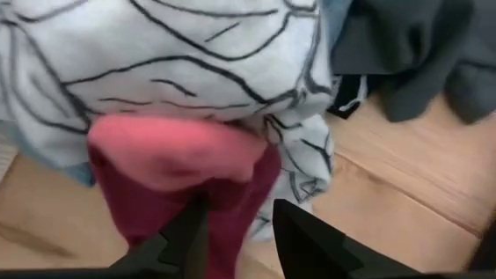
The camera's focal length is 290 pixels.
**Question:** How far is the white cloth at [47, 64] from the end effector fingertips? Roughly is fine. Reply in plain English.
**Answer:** The Euclidean distance from the gripper fingertips to the white cloth at [47, 64] is 3 in.

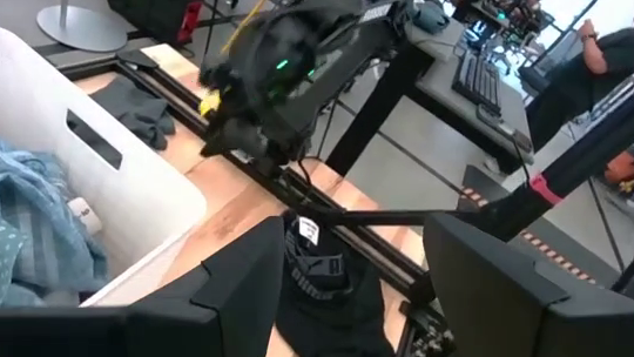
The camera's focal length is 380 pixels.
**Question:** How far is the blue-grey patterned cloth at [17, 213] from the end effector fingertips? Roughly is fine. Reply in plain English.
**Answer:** The Euclidean distance from the gripper fingertips to the blue-grey patterned cloth at [17, 213] is 12 in.

